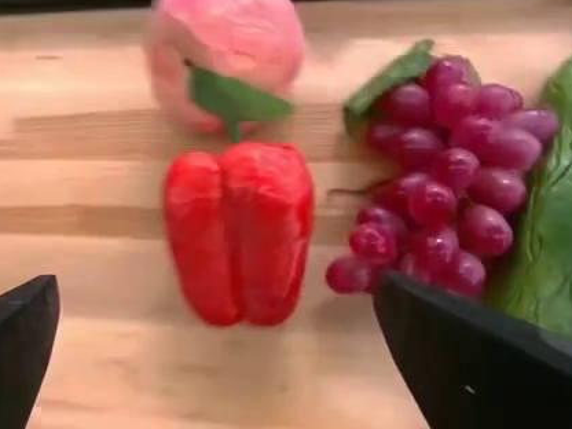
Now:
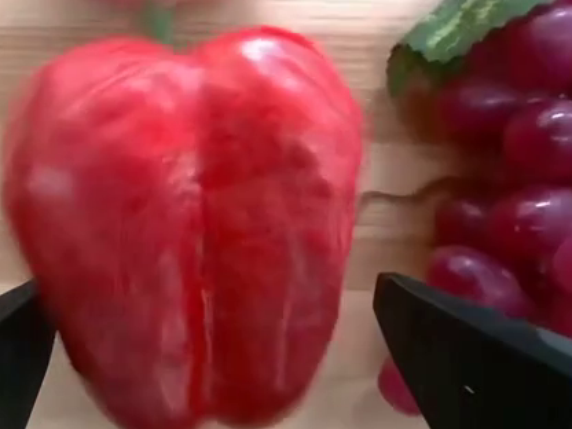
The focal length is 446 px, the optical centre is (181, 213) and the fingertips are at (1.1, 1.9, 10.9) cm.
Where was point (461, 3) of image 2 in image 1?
[370, 85]
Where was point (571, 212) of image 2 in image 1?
[420, 184]
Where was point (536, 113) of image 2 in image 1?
[400, 135]
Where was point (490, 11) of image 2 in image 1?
[379, 88]
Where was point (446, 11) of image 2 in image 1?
[365, 89]
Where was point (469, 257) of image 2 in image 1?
[379, 209]
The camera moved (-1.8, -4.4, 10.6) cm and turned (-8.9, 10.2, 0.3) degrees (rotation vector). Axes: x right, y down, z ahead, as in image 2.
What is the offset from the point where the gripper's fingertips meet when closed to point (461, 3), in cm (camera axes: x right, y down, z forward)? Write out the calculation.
Match in image 1: (370, 85)
Lens distortion: small
Without the rotation = (370, 85) rotated by (8.9, -10.2, -0.3) degrees = (289, 15)
Shift in x = 289 - 461 = -172 px
Pixels from centre = 289 - 181 = 108 px
Depth = (focal length × move right - pixels from centre × move ahead) / shift = (446 × (-1.8) - 108 × 10.6) / (-172) = (-802.8 - 1144.8) / (-172) = -1947.6 / (-172) = 11.3 cm
Right of the camera = (x - centre x) × depth / focal length = (461 - 181) × 11.3 / 446 = 7.1 cm
Down from the camera = (y - centre y) × depth / focal length = (3 - 213) × 11.3 / 446 = -5.3 cm
From the fingertips = (right, down, depth) - fingertips = (7.1, -5.3, 11.3) - (1.1, 1.9, 10.9) = (6.0, -7.2, 0.4) cm
Is that point where the fingertips would close? no
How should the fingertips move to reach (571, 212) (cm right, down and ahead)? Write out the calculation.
Match in image 1: (420, 184)
Lens distortion: small
Without the rotation = (420, 184) rotated by (8.9, -10.2, -0.3) degrees = (329, 117)
Shift in x = 329 - 571 = -242 px
Pixels from centre = 329 - 181 = 148 px
Depth = (focal length × move right - pixels from centre × move ahead) / shift = (446 × (-1.8) - 148 × 10.6) / (-242) = (-802.8 - 1568.8) / (-242) = -2371.6 / (-242) = 9.8 cm
Right of the camera = (x - centre x) × depth / focal length = (571 - 181) × 9.8 / 446 = 8.6 cm
Down from the camera = (y - centre y) × depth / focal length = (212 - 213) × 9.8 / 446 = 0.0 cm
From the fingertips = (right, down, depth) - fingertips = (8.6, 0.0, 9.8) - (1.1, 1.9, 10.9) = (7.5, -1.9, -1.1) cm
Is that point where the fingertips would close? no
